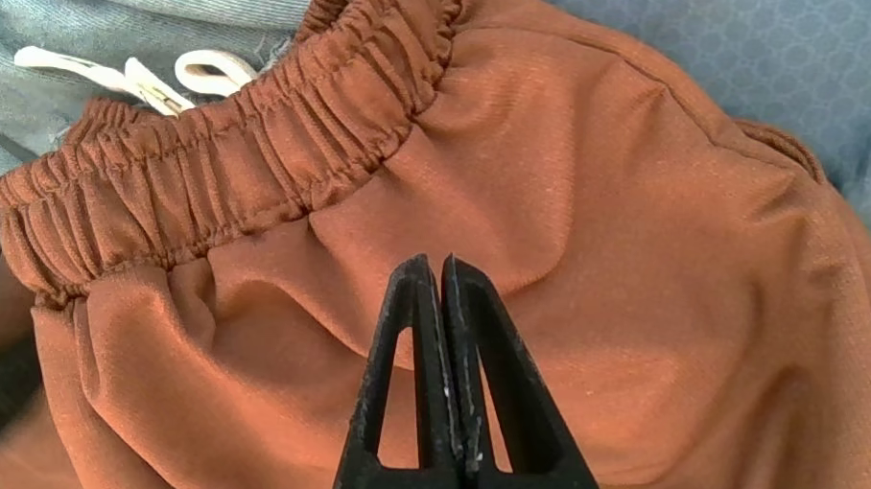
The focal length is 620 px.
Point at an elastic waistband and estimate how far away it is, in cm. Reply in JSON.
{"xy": [155, 186], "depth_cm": 16.5}
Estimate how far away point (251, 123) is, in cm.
17.2
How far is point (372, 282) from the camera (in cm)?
16.8
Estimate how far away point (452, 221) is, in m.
0.173
